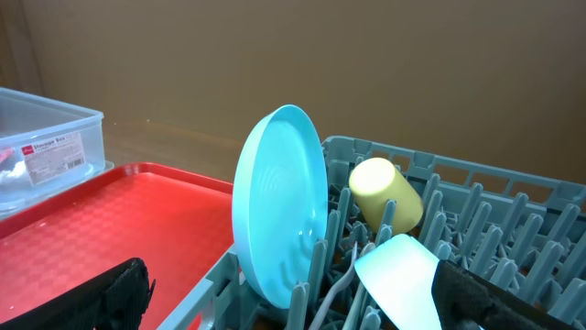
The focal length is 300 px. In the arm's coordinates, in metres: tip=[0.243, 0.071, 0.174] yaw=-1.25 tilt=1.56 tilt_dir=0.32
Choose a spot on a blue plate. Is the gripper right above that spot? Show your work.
Blue plate: pixel (279, 197)
Where the gripper would land: below the picture
Error right in the picture ~ -0.005 m
Error up in the picture ~ 0.188 m
Picture right, in the arm's axes = (cos(yaw), sin(yaw)) = (cos(-1.25), sin(-1.25)) = (0.315, -0.949)
Picture up, in the arm's axes = (-sin(yaw), cos(yaw)) = (0.949, 0.315)
Move = error right * picture right + error up * picture up = -0.005 * (0.315, -0.949) + 0.188 * (0.949, 0.315) = (0.177, 0.064) m
New position = tip + move = (0.243, 0.071) + (0.177, 0.064) = (0.420, 0.135) m
Length of the move = sqrt(0.177**2 + 0.064**2) = 0.188 m
Lined up (within 0.02 m)? 0.188 >= 0.02, so no
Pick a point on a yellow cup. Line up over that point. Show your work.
Yellow cup: pixel (379, 184)
Where the gripper would land: below the picture
Error right in the picture ~ 0.105 m
Error up in the picture ~ 0.221 m
Picture right, in the arm's axes = (cos(yaw), sin(yaw)) = (cos(-1.25), sin(-1.25)) = (0.315, -0.949)
Picture up, in the arm's axes = (-sin(yaw), cos(yaw)) = (0.949, 0.315)
Move = error right * picture right + error up * picture up = 0.105 * (0.315, -0.949) + 0.221 * (0.949, 0.315) = (0.243, -0.030) m
New position = tip + move = (0.243, 0.071) + (0.243, -0.030) = (0.486, 0.041) m
Length of the move = sqrt(0.243**2 + (-0.030)**2) = 0.245 m
Lined up to begin with (within 0.02 m)? 0.245 >= 0.02, so no
